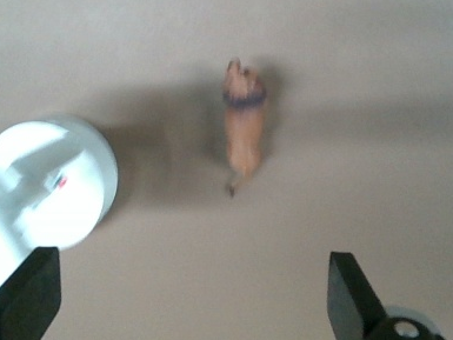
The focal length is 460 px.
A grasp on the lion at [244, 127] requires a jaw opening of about 3.0 cm.
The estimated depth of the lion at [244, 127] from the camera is 35.0 cm.
